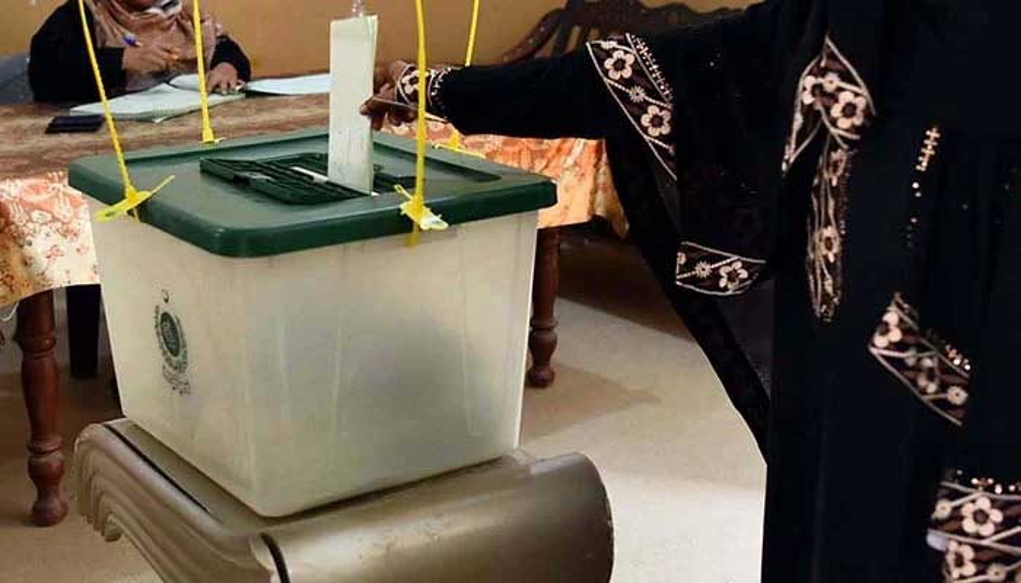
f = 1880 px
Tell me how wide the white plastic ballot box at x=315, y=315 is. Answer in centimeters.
The width across the white plastic ballot box at x=315, y=315 works out to 42 centimetres.
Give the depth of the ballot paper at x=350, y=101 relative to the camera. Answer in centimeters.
The distance between the lens and the ballot paper at x=350, y=101 is 212 centimetres.
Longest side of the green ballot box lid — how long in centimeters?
In the real world, the longest dimension of the green ballot box lid is about 54 centimetres.
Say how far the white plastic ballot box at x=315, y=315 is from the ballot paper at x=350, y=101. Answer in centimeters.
The distance separating the white plastic ballot box at x=315, y=315 and the ballot paper at x=350, y=101 is roughly 27 centimetres.
